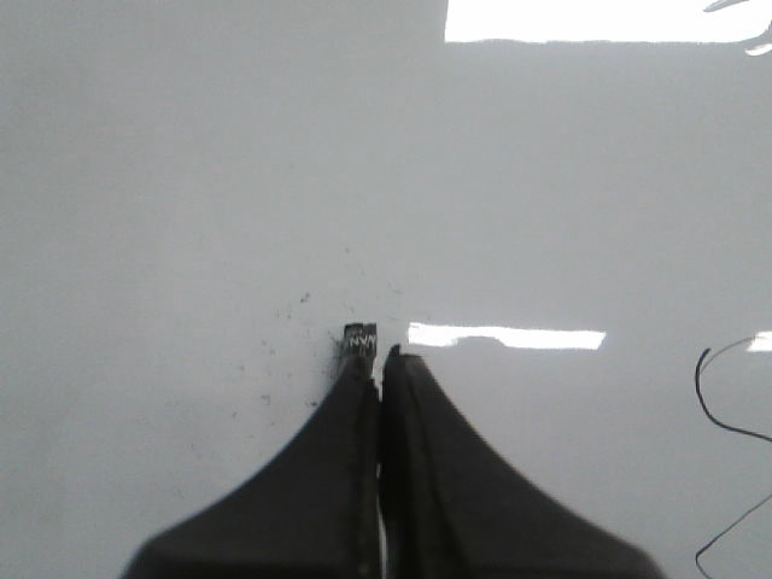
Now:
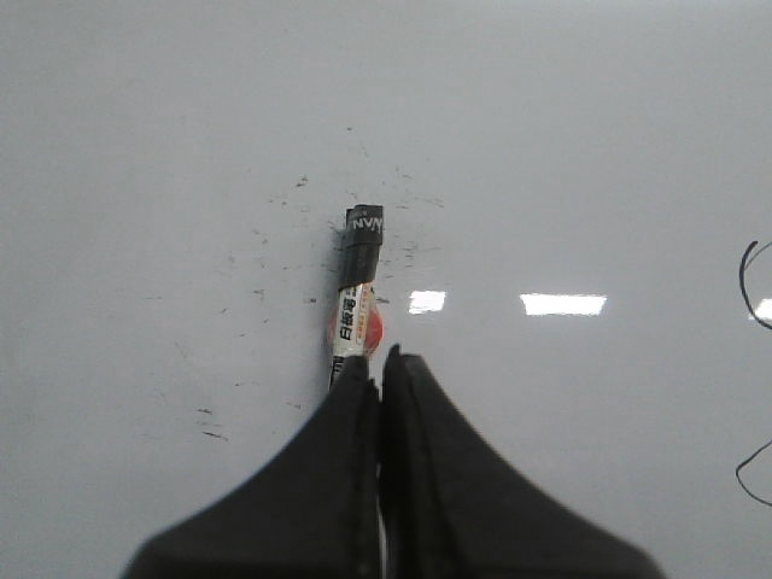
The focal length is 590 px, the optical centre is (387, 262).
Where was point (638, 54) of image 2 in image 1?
[600, 181]
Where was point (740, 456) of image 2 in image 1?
[699, 541]
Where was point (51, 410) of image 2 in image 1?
[81, 508]
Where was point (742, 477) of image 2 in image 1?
[702, 563]
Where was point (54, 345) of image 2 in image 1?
[85, 448]
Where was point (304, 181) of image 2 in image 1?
[307, 297]
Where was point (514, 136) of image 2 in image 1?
[492, 255]
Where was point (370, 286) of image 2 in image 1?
hidden
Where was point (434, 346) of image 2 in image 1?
hidden
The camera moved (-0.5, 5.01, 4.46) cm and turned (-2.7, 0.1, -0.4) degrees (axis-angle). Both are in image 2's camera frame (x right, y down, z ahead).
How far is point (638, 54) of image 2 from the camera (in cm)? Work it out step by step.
Match in image 1: (600, 181)
Lens distortion: small
With the camera's turn undone = (600, 181) rotated by (2.7, -0.1, 0.4) degrees = (601, 154)
Shift in y = 154 − 54 = 100 px
Pixels from centre = 154 − 262 = -108 px
Depth = (focal length × move down − pixels from centre × move ahead) ÷ shift = (590 × 5.01 − (-108) × 4.46) ÷ 100 = (2955.9 − (-481.68)) ÷ 100 = 3437.58 ÷ 100 = 34.4 cm
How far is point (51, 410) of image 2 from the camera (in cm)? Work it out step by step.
Match in image 1: (81, 508)
Lens distortion: small
With the camera's turn undone = (81, 508) rotated by (2.7, -0.1, 0.4) degrees = (84, 474)
Shift in y = 474 − 410 = 64 px
Pixels from centre = 474 − 262 = 212 px
Depth = (focal length × move down − pixels from centre × move ahead) ÷ shift = (590 × 5.01 − 212 × 4.46) ÷ 64 = (2955.9 − 945.52) ÷ 64 = 2010.38 ÷ 64 = 31.4 cm
